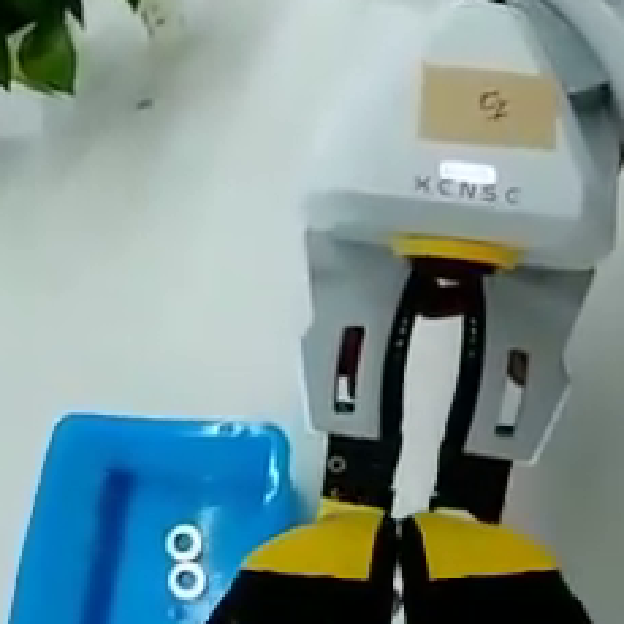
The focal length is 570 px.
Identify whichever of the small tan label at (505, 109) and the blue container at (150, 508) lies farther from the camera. the blue container
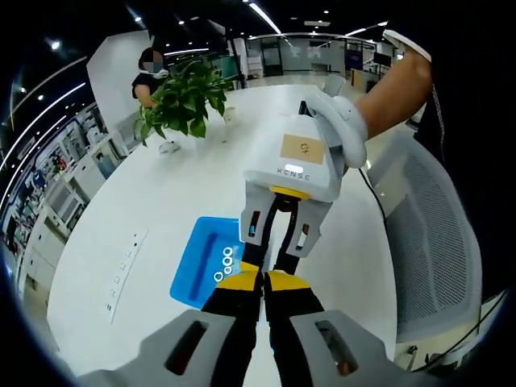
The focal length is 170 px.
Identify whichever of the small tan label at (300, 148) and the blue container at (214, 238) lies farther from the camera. the blue container
